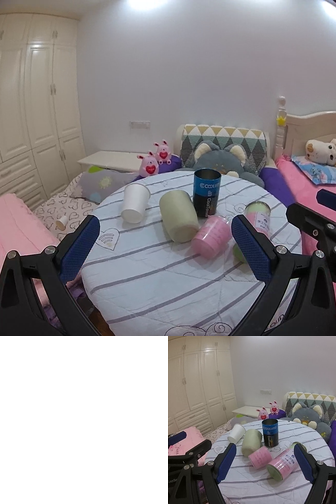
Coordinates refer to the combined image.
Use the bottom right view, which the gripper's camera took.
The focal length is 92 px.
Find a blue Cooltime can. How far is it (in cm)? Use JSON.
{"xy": [270, 432], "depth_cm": 35.5}
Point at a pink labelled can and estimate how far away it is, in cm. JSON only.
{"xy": [281, 464], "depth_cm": 22.1}
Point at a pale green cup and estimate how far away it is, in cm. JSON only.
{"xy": [251, 442], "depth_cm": 33.5}
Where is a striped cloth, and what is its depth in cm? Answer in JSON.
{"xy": [266, 490], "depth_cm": 20.6}
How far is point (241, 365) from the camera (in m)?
1.680
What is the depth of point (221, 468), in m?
0.071
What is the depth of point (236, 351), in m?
1.594
